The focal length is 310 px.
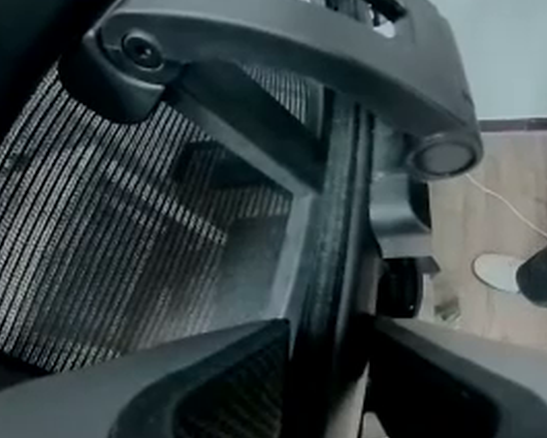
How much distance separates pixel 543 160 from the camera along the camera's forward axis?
0.895m

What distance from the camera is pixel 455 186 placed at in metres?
1.044

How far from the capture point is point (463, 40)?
76.3cm

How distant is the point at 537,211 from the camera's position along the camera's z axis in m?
0.863

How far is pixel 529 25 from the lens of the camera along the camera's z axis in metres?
0.625

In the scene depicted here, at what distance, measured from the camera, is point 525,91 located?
826mm

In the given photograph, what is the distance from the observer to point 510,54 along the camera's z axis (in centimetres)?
73.6

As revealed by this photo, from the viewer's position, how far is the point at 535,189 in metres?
0.886
